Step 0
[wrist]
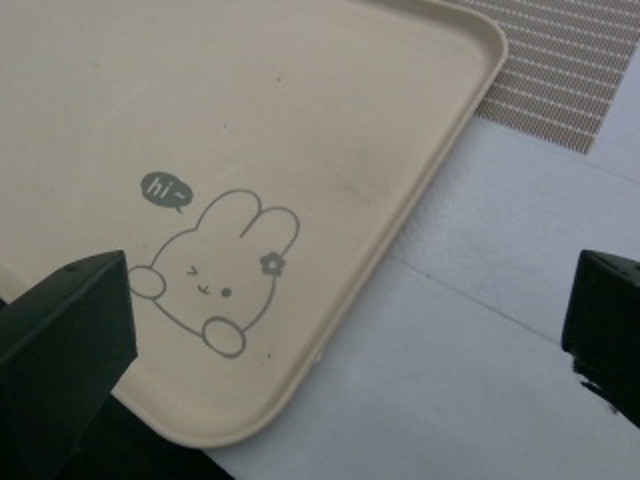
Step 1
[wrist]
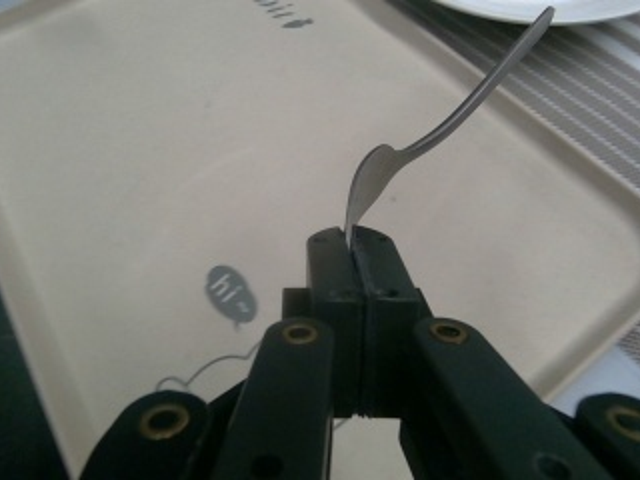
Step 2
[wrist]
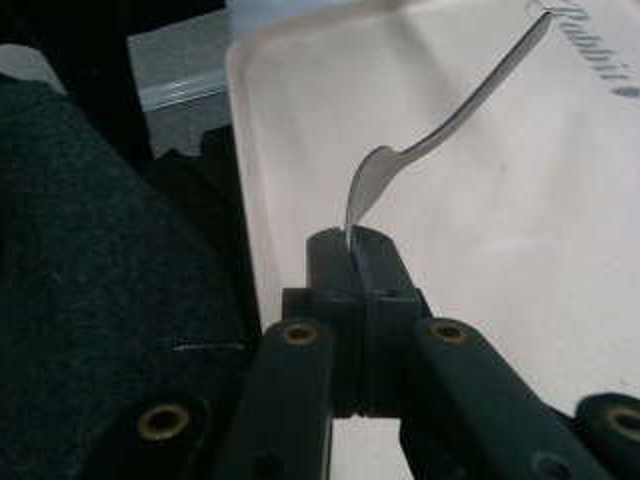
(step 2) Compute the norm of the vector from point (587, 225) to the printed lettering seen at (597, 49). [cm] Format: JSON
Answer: {"estimate_cm": 12.6}
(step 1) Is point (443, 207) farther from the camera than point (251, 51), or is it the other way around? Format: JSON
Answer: {"estimate": "point (251, 51)"}
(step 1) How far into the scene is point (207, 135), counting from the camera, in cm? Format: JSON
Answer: {"estimate_cm": 24.4}
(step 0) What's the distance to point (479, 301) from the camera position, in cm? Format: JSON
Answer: {"estimate_cm": 18.3}
